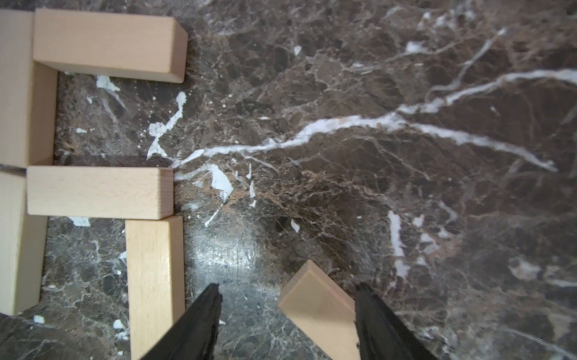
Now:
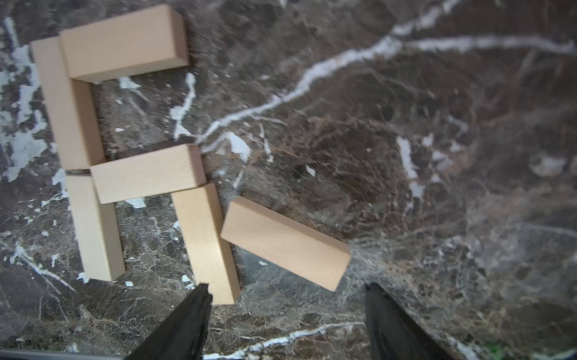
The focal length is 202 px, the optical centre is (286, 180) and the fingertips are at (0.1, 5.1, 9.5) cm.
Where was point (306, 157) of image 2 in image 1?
[293, 210]
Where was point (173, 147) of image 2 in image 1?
[142, 168]
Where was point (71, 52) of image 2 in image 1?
[43, 33]
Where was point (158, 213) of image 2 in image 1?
[104, 237]
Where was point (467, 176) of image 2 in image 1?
[451, 265]
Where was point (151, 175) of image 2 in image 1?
[106, 194]
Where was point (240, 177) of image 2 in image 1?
[214, 216]
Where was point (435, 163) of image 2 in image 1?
[422, 245]
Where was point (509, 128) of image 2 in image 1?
[493, 226]
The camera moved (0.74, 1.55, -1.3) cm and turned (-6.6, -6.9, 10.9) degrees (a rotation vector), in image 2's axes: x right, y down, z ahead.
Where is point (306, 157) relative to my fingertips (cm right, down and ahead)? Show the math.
Match in image 1: (293, 210)
Lens distortion: small, but non-square pixels can throw off triangulation
Depth by eye ≈ 14.0 cm
Right of the camera = (x - centre x) * depth / focal length = (306 - 286) * 14.0 / 202 = 1.4 cm
Down from the camera = (y - centre y) * depth / focal length = (157 - 180) * 14.0 / 202 = -1.6 cm
From the fingertips = (right, down, depth) - fingertips = (1.4, -1.6, 14.0) - (0.1, 5.1, 9.5) = (1.3, -6.7, 4.5) cm
Would closing now pinch that exact spot? no
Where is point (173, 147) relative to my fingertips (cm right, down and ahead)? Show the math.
Match in image 1: (142, 168)
Lens distortion: small, but non-square pixels can throw off triangulation
Depth by eye ≈ 14.2 cm
Right of the camera = (x - centre x) * depth / focal length = (173 - 286) * 14.2 / 202 = -7.9 cm
Down from the camera = (y - centre y) * depth / focal length = (147 - 180) * 14.2 / 202 = -2.3 cm
From the fingertips = (right, down, depth) - fingertips = (-7.9, -2.3, 14.2) - (0.1, 5.1, 9.5) = (-8.0, -7.4, 4.7) cm
Would closing now pinch that exact spot? no
